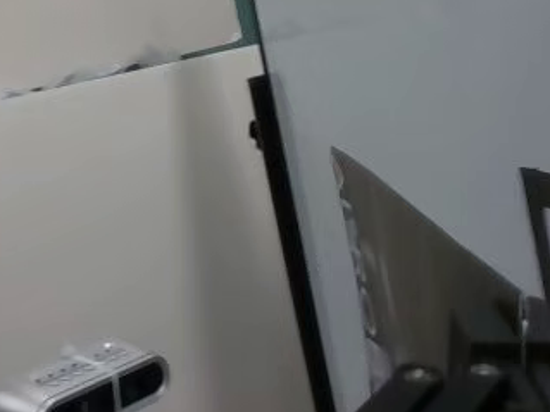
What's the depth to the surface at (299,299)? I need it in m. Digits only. 0.986
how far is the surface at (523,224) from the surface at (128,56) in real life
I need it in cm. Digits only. 82.6
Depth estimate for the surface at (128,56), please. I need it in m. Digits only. 1.229
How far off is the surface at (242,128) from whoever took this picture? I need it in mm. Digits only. 1128
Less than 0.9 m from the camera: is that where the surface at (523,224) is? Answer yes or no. yes
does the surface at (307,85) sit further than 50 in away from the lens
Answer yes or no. no
